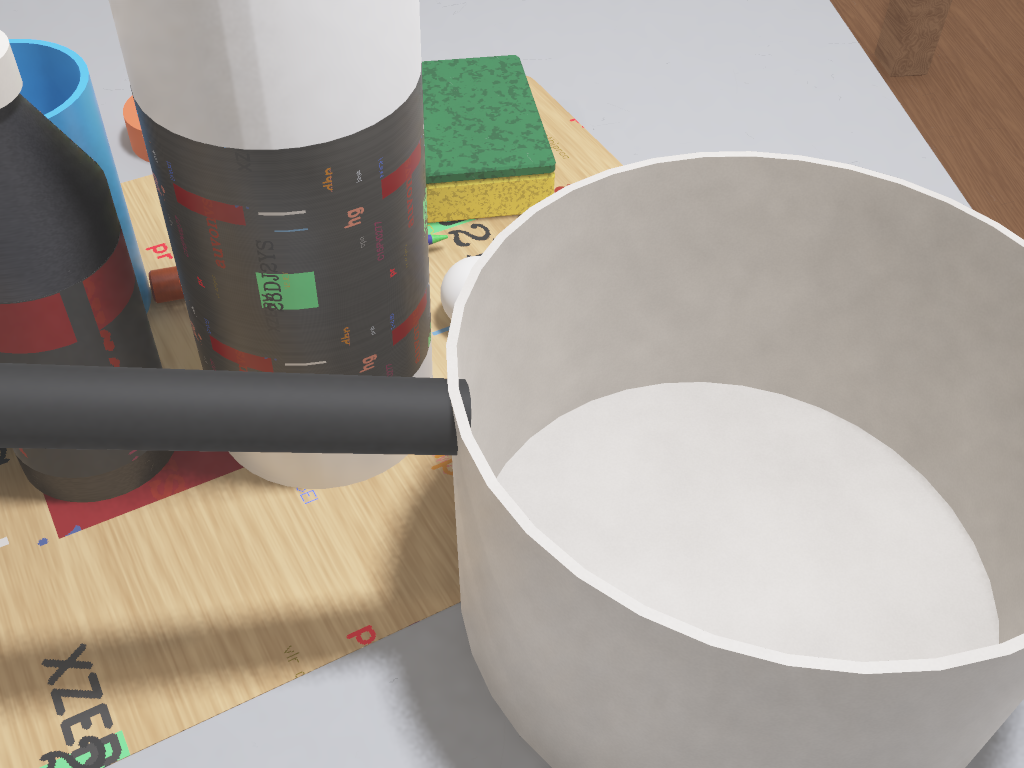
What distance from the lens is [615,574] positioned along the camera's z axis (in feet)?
1.299

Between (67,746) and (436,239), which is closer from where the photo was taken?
(67,746)

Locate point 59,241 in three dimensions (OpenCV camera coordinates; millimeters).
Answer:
(-137, -43, 336)

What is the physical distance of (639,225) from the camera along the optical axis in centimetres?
39.6

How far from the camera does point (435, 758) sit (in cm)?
35.2

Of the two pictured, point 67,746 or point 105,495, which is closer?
point 67,746

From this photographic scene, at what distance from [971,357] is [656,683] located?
188 millimetres

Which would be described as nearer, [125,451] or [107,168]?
[125,451]

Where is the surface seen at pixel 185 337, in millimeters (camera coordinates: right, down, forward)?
(-141, -20, 477)

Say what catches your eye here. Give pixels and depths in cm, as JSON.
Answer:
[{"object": "sponge", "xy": [483, 140], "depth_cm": 53.1}]

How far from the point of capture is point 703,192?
0.393 metres

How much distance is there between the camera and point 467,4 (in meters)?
0.682

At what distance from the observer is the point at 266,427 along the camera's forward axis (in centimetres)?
28.9

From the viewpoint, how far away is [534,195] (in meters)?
0.532

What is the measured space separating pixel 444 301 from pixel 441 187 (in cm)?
7.5

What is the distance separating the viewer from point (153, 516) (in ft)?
1.354

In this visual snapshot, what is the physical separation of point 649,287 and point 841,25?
13.74 inches

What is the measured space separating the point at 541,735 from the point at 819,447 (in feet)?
0.560
